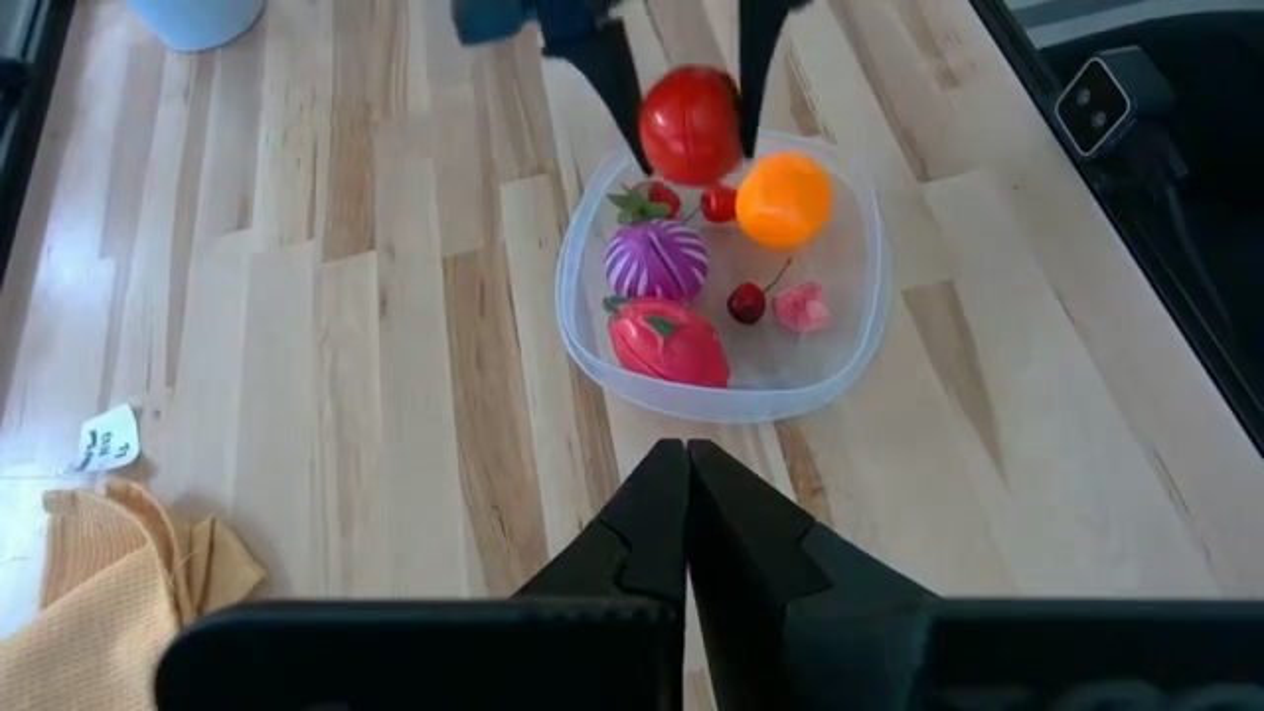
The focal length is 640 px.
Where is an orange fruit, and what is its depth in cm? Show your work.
Pixel: (783, 194)
Endpoints: (737, 200), (830, 200)
Size in pixels = 830 − 737 = 93 px
True size ≈ 5.2 cm
Depth = focal length × true size / size in pixels = 640 × 5.2 / 93 = 35.8 cm
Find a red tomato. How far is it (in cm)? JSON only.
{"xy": [692, 141], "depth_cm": 25.8}
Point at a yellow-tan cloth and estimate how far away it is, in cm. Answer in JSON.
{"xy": [143, 571], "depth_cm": 34.1}
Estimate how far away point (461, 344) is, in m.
0.389
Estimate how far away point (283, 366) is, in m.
0.396
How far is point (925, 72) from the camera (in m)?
0.434
